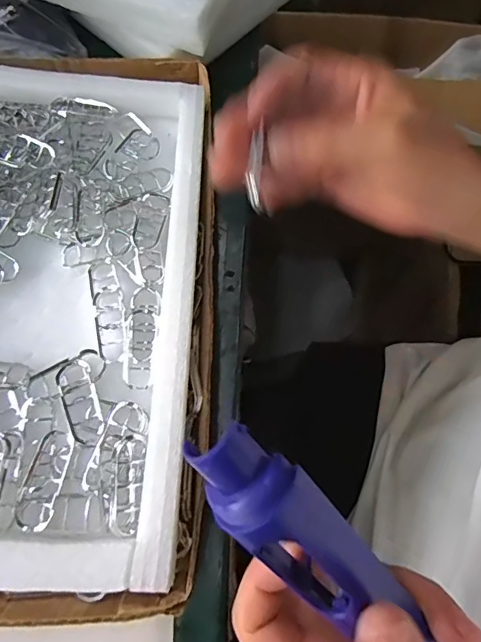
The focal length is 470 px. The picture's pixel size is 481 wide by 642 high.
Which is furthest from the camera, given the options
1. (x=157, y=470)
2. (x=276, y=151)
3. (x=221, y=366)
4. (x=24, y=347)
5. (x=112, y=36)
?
(x=112, y=36)

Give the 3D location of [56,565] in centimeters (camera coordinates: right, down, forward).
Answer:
(-9.3, 12.0, 25.9)

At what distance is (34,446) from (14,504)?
3.1 centimetres

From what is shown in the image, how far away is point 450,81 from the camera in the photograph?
950 mm

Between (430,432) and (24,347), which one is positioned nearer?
(24,347)

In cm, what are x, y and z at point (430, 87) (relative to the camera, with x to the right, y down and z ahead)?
(41.2, -50.8, 95.8)

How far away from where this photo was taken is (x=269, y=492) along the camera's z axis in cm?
18.5

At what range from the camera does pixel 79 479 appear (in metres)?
0.297

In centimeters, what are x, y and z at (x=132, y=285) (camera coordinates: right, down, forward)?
(-7.7, -2.8, 33.6)

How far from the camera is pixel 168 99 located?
1.195 feet

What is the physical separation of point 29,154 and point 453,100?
950 mm

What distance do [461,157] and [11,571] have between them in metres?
0.325

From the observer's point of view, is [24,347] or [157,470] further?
[24,347]

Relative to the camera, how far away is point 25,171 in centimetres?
34.4

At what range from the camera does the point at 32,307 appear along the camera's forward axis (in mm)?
328

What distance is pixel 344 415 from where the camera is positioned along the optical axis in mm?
495

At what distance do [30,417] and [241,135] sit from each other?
211mm

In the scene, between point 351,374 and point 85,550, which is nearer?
point 85,550

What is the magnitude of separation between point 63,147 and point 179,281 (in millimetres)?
158

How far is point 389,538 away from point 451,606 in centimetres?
14.4

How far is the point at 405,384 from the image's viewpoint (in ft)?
1.567

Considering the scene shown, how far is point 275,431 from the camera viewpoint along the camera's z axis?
0.492 m

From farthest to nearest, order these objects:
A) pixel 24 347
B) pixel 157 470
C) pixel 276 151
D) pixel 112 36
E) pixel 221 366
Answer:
1. pixel 112 36
2. pixel 221 366
3. pixel 24 347
4. pixel 157 470
5. pixel 276 151
